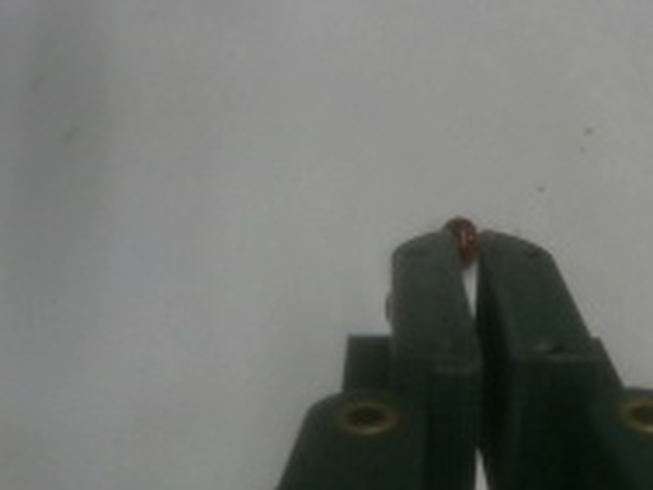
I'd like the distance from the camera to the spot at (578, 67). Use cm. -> Somewhere near 18.8cm.
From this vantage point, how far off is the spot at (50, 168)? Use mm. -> It's about 178mm away.
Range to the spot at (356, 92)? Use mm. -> Approximately 187mm.
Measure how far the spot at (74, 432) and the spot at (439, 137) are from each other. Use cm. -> approx 10.1cm
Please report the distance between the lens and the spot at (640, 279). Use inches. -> Roughly 6.2in.
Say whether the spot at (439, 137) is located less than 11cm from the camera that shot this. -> nope
